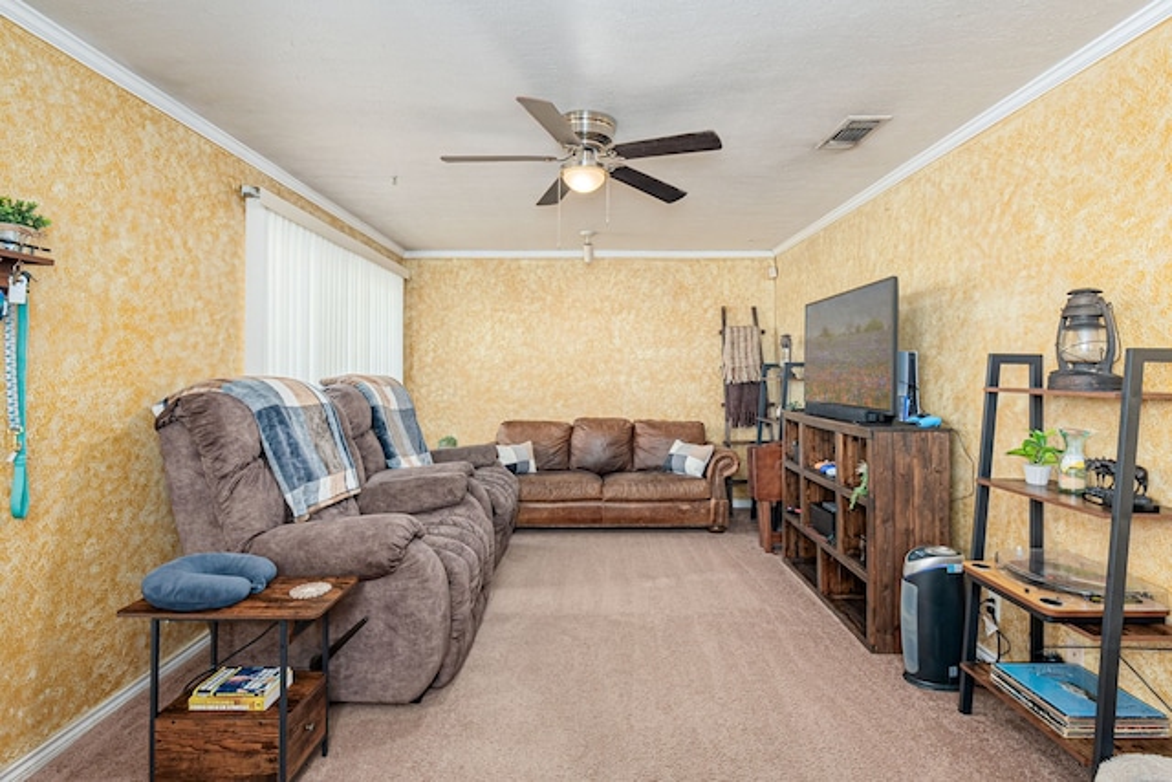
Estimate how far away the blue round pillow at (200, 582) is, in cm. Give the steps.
Opposite edges: (141, 590), (277, 573)
True span ≈ 40.7 cm
Span in pixels = √((277 − 141)² + (590 − 573)²) = 137 px
Focal length ≈ 630 px
Depth = focal length × true span ÷ span in pixels = 630 × 40.7 ÷ 137 = 187.2 cm
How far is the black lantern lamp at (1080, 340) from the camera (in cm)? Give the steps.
Opposite edges: (1086, 288), (1086, 391)
True span ≈ 33.9 cm
Span in pixels = 391 − 288 = 103 px
Depth = focal length × true span ÷ span in pixels = 630 × 33.9 ÷ 103 = 207.3 cm
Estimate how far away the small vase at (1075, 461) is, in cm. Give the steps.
Opposite edges: (1075, 428), (1072, 493)
True span ≈ 22.0 cm
Span in pixels = √((1075 − 1072)² + (493 − 428)²) = 65 px
Depth = focal length × true span ÷ span in pixels = 630 × 22.0 ÷ 65 = 213.2 cm
